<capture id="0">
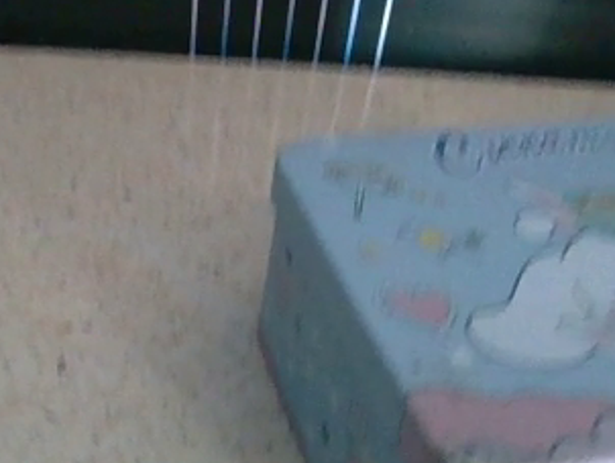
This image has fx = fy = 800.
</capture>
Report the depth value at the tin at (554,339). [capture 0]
About 19.3 cm
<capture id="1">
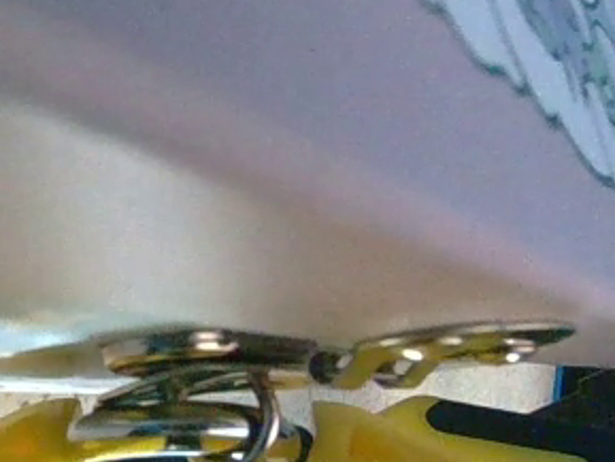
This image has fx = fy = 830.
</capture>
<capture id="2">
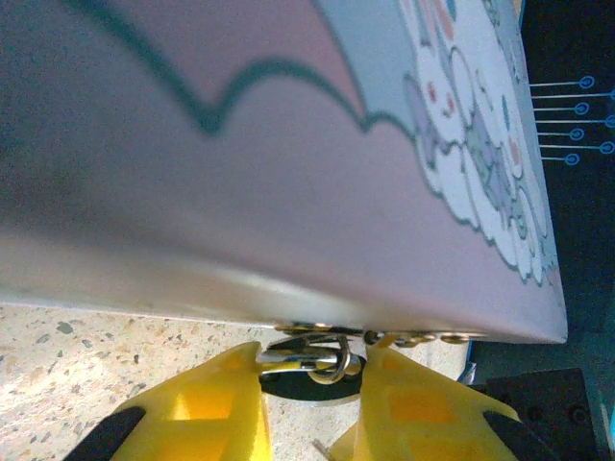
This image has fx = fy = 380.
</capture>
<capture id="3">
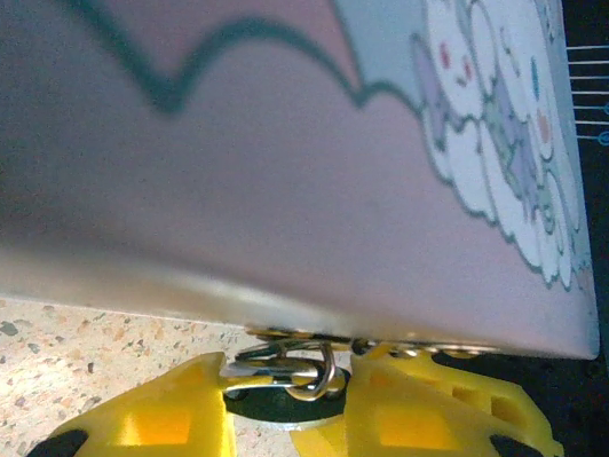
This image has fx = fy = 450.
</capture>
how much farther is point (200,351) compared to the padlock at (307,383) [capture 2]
About 7.0 cm
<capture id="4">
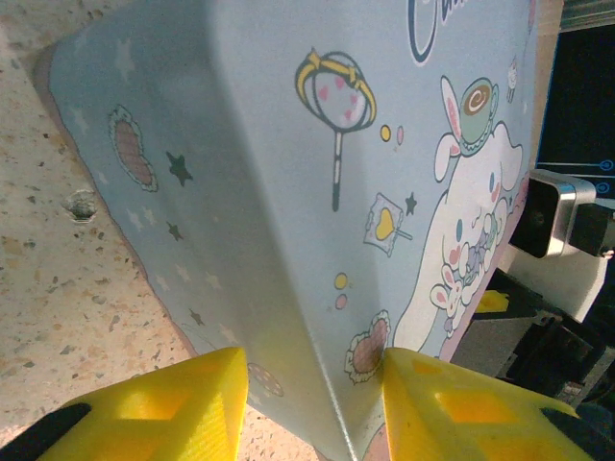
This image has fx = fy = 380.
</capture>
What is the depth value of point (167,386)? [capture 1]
About 8.7 cm
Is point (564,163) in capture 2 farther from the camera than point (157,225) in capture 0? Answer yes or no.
Yes
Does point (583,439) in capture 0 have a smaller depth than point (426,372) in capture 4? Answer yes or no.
No
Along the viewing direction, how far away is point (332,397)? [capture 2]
About 8.8 cm
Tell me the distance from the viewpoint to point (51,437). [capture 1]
About 8.1 cm
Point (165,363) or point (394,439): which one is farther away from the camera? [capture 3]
Point (165,363)
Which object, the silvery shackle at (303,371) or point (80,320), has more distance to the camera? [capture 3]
Point (80,320)
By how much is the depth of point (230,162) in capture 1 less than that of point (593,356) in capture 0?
14.4 cm
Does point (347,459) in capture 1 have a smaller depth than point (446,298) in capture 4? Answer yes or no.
Yes
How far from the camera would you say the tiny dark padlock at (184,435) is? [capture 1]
About 8.5 cm
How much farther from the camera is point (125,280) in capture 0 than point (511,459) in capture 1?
16.5 cm
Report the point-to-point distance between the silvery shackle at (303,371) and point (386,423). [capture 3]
About 2.0 cm
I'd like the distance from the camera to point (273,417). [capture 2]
About 20.5 cm
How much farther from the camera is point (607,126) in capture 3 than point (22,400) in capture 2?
46.1 cm
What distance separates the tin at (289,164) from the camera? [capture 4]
About 5.4 cm
